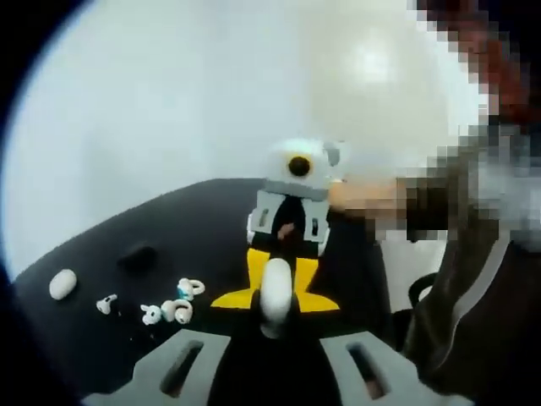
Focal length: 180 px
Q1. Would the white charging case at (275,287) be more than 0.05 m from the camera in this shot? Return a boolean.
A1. True

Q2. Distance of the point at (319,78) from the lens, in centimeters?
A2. 51.3 cm.

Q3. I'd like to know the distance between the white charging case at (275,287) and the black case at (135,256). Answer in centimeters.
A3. 19.4 cm.

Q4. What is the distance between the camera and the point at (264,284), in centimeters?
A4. 11.4 cm.

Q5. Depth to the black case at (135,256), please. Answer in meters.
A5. 0.173 m.

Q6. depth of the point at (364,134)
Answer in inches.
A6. 21.7 in.

